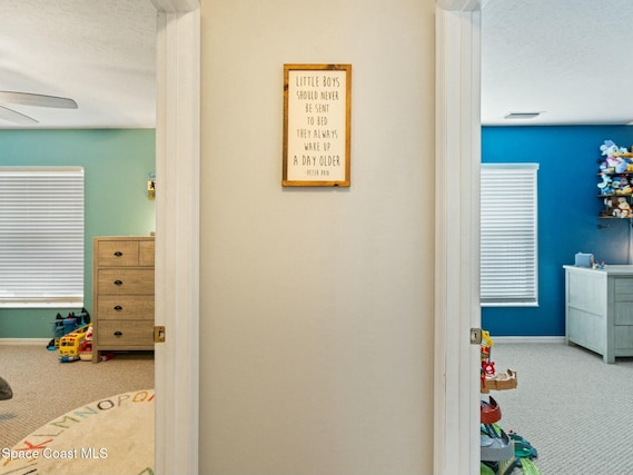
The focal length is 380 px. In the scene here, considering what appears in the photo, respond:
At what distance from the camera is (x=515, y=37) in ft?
7.80

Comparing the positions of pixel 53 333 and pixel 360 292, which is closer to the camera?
pixel 360 292

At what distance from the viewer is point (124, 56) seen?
252 centimetres

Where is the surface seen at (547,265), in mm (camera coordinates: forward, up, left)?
(4309, -316, -2617)

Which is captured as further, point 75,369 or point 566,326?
point 566,326

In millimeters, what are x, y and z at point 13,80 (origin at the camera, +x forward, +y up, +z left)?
(2946, 1230, 2375)

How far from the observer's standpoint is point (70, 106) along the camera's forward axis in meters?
2.43

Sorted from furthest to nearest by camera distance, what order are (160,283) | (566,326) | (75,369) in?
(566,326), (75,369), (160,283)

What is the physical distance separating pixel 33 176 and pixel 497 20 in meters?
4.70

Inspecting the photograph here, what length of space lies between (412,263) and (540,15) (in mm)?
1869

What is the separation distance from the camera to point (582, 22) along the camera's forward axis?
222cm

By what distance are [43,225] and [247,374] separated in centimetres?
420

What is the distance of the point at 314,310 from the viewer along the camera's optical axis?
4.01 feet

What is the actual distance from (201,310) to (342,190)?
59cm

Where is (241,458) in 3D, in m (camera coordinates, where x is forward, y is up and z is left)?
(1.21, -0.71, 0.24)

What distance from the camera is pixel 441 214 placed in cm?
118

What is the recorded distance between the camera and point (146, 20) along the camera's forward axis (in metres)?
2.10

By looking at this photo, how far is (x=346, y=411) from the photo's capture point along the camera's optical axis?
4.00 feet

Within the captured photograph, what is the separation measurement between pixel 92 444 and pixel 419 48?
2.64 metres

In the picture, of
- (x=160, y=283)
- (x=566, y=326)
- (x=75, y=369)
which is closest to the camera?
(x=160, y=283)

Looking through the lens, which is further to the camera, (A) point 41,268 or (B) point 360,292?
(A) point 41,268

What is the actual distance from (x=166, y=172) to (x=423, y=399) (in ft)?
3.53

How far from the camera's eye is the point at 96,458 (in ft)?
6.80
